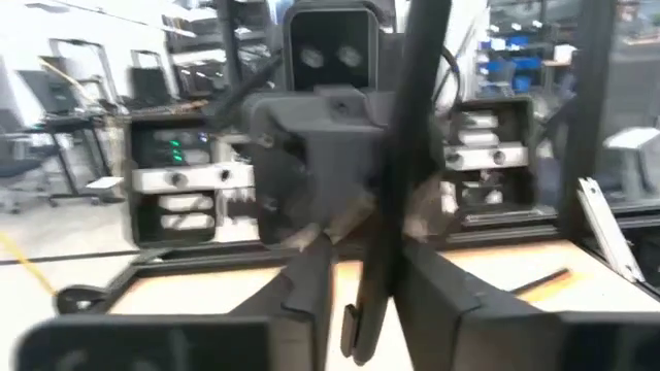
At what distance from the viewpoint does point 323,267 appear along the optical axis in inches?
3.05

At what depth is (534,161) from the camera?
0.155 metres

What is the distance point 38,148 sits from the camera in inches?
148.15

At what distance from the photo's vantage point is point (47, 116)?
127.15 inches

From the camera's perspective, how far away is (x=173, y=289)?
51.7 cm

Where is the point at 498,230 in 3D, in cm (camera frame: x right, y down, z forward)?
(28.2, 7.1, 56.5)

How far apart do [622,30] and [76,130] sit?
423.8 centimetres

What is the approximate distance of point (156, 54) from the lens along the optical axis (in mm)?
4498

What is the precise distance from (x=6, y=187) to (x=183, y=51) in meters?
2.661

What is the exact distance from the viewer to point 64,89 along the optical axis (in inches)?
129.93

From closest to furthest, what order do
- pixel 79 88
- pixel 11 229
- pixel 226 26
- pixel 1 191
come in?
pixel 226 26
pixel 11 229
pixel 79 88
pixel 1 191

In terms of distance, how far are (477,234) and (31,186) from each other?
16.561ft

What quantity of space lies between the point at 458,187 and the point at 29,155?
16.371ft

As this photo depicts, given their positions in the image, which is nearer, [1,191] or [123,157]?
[123,157]

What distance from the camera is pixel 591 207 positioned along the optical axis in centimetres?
49.6

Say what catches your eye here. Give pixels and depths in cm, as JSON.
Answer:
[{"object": "dark pen", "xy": [397, 164], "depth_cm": 7.6}]

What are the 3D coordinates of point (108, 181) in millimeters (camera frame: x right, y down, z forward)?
(-2493, -74, 3684)

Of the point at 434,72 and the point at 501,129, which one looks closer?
the point at 434,72
